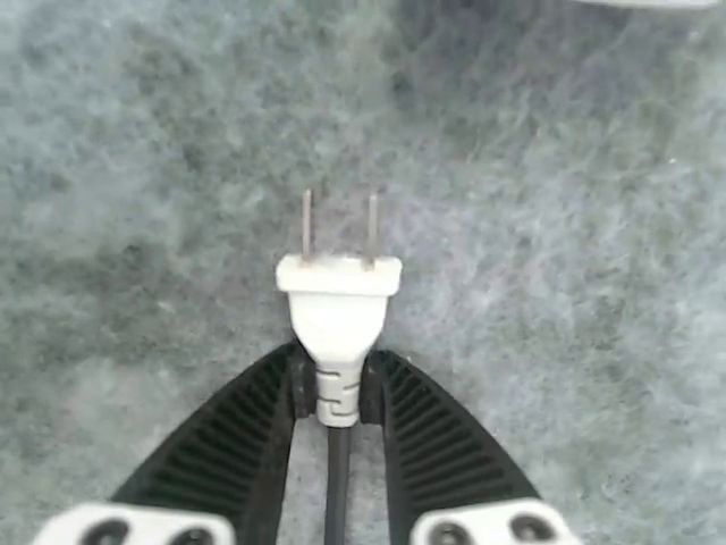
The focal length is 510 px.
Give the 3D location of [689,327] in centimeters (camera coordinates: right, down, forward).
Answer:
(7.2, 1.2, 11.7)

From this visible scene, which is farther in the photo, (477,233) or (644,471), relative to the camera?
(644,471)

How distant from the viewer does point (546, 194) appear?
105mm

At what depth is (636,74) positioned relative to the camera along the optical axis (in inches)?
3.85

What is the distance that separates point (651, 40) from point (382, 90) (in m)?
0.051

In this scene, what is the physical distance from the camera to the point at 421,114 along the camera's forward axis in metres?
0.098

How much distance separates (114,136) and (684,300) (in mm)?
124

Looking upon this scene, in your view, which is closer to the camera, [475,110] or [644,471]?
[475,110]

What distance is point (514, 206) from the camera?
0.106 meters

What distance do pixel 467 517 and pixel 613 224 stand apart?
6.8 cm

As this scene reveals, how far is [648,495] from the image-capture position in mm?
135

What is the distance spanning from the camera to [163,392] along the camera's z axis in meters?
0.118

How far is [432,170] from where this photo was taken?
0.102 m

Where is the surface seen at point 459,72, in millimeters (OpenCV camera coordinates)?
(16, -38, 96)

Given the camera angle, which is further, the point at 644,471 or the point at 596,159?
the point at 644,471

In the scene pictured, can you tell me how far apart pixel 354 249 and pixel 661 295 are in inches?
2.72

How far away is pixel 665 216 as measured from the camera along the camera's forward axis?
108mm
